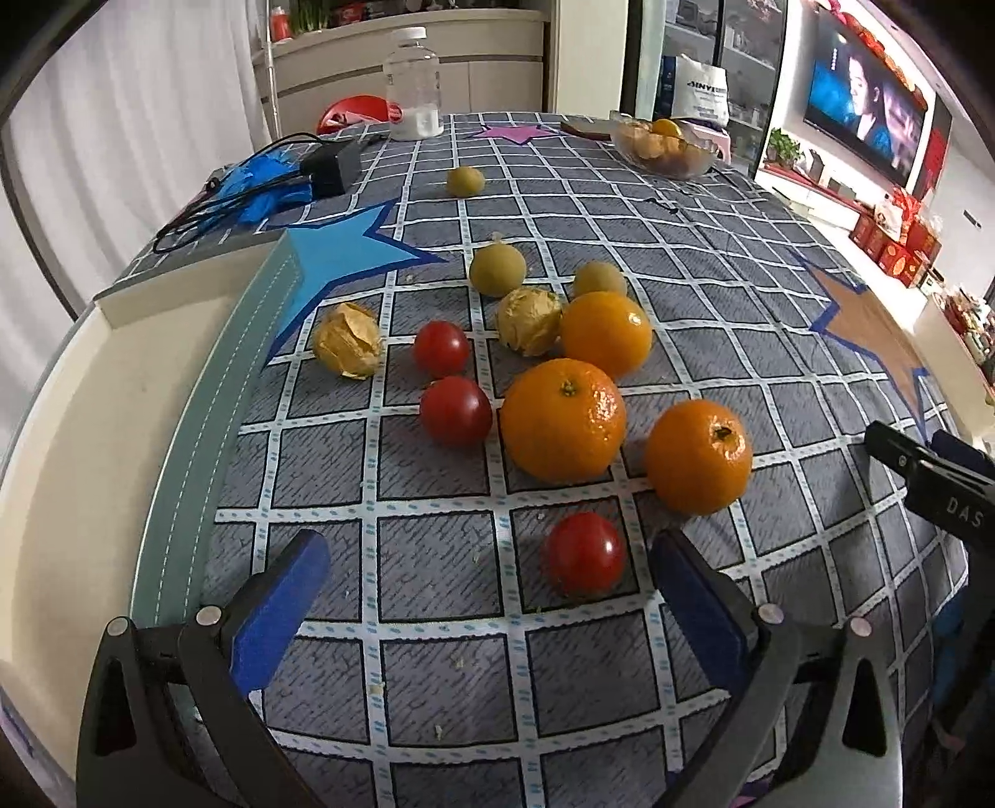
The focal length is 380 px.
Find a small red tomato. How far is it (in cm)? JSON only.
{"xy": [440, 343], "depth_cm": 14.0}
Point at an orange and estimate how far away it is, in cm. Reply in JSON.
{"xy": [561, 416], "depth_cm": 10.5}
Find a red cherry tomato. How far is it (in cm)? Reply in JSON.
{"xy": [585, 554], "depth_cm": 9.4}
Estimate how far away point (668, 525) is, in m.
0.115
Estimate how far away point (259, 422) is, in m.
0.141
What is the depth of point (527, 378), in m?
0.114
